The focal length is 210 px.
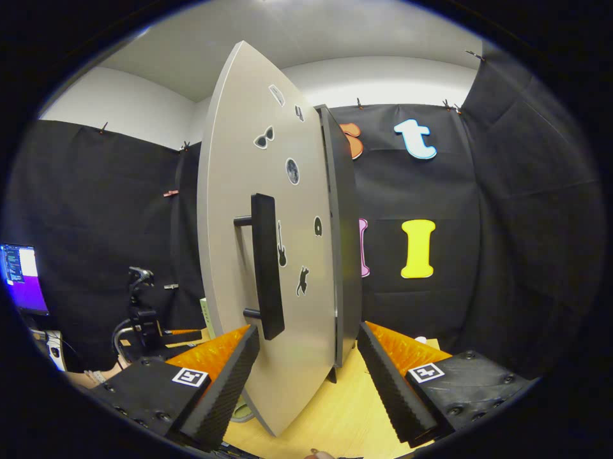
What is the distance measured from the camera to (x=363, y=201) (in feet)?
2.857

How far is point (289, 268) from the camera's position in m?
0.261

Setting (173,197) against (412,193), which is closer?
(412,193)

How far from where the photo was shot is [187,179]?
116.4cm

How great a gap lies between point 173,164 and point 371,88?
4.821 feet

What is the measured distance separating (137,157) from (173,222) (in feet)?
2.039

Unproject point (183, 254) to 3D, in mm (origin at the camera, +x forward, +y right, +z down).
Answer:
(1108, -766, 175)

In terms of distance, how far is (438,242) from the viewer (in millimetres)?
768

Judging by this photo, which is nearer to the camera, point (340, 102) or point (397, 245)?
point (397, 245)

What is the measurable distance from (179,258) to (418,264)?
52.79 inches

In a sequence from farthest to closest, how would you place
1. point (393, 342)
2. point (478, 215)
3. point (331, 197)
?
point (478, 215) → point (331, 197) → point (393, 342)

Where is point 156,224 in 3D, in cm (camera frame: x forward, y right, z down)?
(108.0, -97.4, -4.2)

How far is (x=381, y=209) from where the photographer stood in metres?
0.850

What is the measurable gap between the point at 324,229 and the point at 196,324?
1221 millimetres

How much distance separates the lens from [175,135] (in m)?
1.292

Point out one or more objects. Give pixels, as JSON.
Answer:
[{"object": "white plush toy", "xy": [421, 340]}, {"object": "door", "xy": [290, 306]}, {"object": "lit monitor", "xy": [25, 277]}, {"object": "black stand", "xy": [140, 313]}]

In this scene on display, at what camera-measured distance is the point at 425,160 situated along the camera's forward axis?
78.7cm

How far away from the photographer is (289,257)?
0.263 metres
